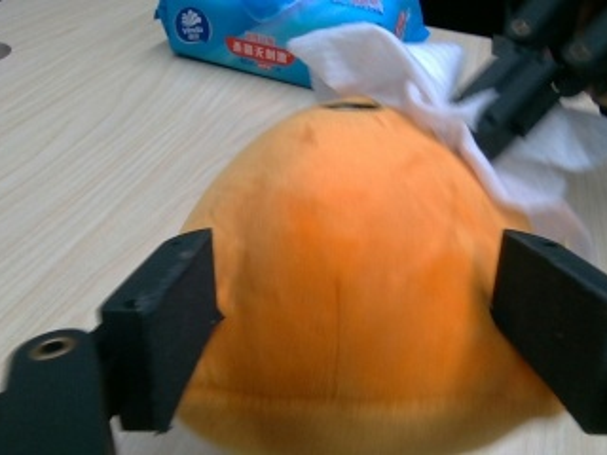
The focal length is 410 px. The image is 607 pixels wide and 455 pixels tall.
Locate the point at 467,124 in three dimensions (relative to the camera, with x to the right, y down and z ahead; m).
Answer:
(0.054, -0.034, 0.134)

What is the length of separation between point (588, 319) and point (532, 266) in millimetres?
16

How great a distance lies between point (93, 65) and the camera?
13.94 inches

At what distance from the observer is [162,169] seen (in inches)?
10.36

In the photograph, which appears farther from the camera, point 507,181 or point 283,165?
point 507,181

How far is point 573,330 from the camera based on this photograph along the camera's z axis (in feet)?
0.233

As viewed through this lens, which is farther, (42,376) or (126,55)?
(126,55)

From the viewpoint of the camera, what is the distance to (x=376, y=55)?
14.8 cm

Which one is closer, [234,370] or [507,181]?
[234,370]

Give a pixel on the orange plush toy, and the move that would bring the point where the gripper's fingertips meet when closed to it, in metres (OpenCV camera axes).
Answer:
[348,285], offset (-0.004, 0.005, -0.023)

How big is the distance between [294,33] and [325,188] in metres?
0.253

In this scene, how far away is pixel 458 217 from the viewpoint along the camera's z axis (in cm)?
10.1

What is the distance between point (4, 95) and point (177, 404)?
1.120ft

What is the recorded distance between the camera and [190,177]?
0.851ft

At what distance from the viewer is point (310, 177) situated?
0.323ft

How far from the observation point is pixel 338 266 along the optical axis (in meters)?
0.090

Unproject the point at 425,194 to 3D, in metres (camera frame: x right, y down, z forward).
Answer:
(0.030, -0.008, 0.100)

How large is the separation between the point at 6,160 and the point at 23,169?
0.056ft
